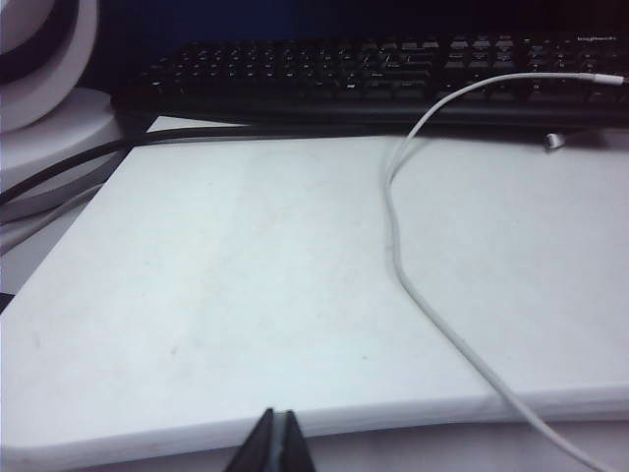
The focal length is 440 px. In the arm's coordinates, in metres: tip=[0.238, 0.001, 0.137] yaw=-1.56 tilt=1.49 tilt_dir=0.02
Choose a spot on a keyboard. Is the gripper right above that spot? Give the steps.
Keyboard: pixel (373, 69)
Going straight down, the gripper lands: below the image
Offset right in the image ~ 0.047 m
Offset up in the image ~ 0.336 m
Image right, in the arm's axes = (cos(yaw), sin(yaw)) = (cos(-1.56), sin(-1.56)) = (0.011, -1.000)
Image up, in the arm's axes = (-sin(yaw), cos(yaw)) = (1.000, 0.011)
Move = offset right * image right + offset up * image up = 0.047 * (0.011, -1.000) + 0.336 * (1.000, 0.011) = (0.337, -0.043) m
Target = tip + move = (0.238, 0.001) + (0.337, -0.043) = (0.575, -0.042) m
Distance to move = sqrt(0.337**2 + (-0.043)**2) = 0.340 m
Lined up (within 0.02 m)? 0.340 >= 0.02, so no
